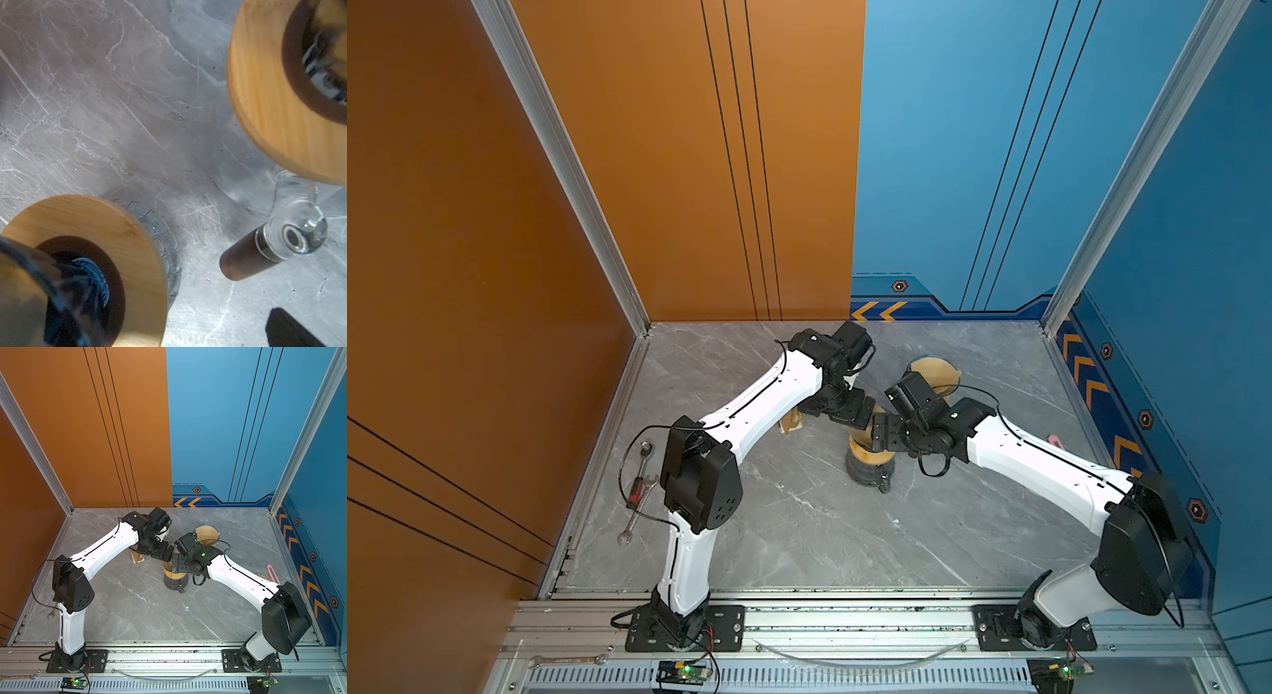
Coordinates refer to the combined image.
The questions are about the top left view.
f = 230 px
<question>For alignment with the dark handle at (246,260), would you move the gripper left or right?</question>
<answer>right</answer>
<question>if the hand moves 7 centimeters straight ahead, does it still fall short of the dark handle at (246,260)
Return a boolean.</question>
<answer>false</answer>
